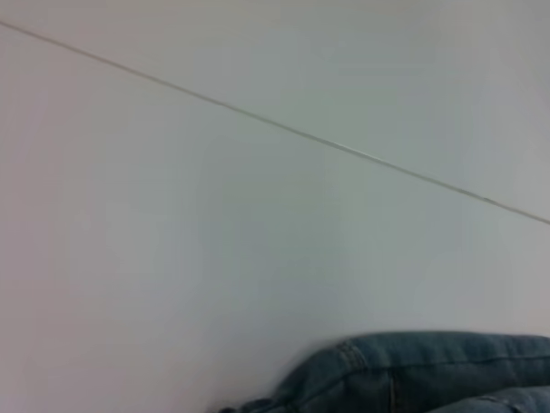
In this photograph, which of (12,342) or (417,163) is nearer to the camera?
(12,342)

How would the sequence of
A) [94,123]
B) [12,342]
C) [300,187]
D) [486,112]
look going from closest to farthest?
[12,342], [94,123], [300,187], [486,112]

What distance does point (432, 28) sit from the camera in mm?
574

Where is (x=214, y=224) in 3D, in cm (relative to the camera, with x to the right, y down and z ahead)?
(-3.3, 1.0, 30.5)

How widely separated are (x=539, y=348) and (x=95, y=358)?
31.4 centimetres

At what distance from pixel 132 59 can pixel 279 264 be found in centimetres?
14.8

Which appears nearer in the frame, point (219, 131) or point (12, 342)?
point (12, 342)

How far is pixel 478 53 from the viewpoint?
0.616 metres

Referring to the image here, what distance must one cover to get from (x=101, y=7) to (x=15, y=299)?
18.8cm

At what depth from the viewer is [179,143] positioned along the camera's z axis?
0.321 metres

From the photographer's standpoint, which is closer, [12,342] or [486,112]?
[12,342]

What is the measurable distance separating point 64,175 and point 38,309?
7.0 centimetres

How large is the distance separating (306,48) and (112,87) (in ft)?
0.564

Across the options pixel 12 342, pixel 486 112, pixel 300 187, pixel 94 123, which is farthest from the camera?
pixel 486 112

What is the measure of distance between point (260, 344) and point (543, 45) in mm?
662

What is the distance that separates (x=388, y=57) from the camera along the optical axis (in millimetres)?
492

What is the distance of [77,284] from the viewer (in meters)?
0.246

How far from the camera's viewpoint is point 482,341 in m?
0.368

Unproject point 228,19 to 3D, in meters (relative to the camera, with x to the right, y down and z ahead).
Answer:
(-0.033, -0.132, 0.393)

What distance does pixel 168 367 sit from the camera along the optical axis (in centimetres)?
25.0

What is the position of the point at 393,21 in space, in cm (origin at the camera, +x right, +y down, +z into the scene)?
(11.2, -17.6, 52.9)

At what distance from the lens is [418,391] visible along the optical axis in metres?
0.316

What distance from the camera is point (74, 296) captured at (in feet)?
0.798
